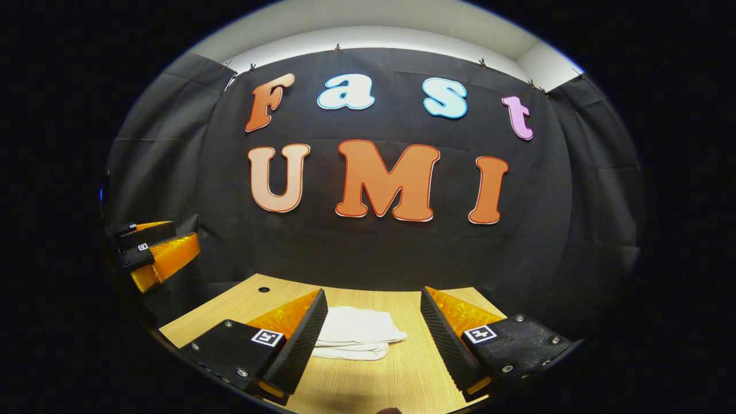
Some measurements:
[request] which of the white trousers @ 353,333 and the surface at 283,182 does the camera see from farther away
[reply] The surface at 283,182
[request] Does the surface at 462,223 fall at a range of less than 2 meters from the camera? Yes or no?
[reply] Yes
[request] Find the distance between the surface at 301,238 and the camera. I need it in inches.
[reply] 26.7 inches
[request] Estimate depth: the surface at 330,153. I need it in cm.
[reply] 60.5 centimeters
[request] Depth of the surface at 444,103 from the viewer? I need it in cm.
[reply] 54.0 centimeters
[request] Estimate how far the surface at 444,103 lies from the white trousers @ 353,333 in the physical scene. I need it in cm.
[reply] 94.1 centimeters
